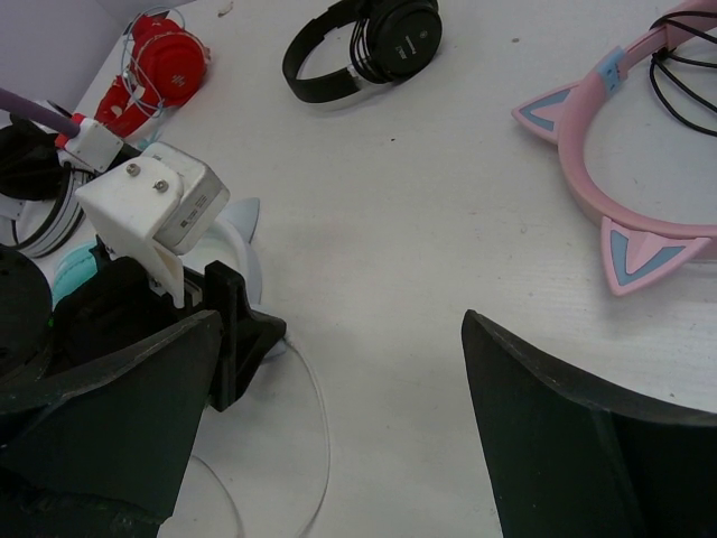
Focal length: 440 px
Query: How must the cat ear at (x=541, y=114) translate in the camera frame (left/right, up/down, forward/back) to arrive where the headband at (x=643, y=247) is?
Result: right 2.4 cm, down 10.1 cm, back 7.7 cm
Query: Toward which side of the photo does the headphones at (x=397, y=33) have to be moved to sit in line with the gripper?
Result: left
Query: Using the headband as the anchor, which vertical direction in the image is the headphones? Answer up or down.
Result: up
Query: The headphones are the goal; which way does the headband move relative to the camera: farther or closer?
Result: farther
